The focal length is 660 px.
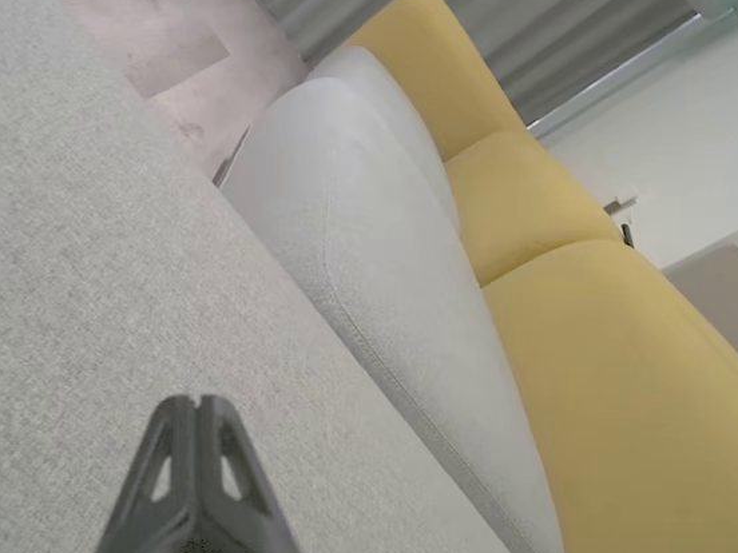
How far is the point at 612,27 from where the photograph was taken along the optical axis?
137.99 inches

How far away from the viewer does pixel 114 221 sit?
247mm

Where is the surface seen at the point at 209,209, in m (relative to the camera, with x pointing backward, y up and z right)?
(-0.350, 0.037, -0.085)

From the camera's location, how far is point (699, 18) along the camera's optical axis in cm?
348.2

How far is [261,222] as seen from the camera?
79.8cm

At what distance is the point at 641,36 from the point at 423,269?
3.06 m

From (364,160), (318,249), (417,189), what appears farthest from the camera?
(417,189)

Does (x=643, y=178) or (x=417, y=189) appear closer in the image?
(x=417, y=189)

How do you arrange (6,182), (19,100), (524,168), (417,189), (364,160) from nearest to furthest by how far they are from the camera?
(6,182), (19,100), (364,160), (417,189), (524,168)

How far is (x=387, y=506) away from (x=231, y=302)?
0.420 ft

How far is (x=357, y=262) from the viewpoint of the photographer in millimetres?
713

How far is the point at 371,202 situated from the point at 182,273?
642mm

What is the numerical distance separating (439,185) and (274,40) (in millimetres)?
1463

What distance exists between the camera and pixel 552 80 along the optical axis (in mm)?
3584

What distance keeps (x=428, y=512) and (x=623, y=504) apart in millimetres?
691

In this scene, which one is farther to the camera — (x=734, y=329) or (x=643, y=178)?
(x=643, y=178)

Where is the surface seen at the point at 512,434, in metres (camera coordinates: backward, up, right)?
(-0.863, -0.198, 0.174)

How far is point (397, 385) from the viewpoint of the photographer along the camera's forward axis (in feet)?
2.18

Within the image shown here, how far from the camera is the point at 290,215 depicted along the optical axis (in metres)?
0.79

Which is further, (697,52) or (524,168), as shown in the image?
(697,52)

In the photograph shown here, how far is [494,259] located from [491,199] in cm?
40.5

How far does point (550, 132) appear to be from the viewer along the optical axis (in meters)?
3.38

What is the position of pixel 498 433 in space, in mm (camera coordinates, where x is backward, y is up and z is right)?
(-800, -183, 146)
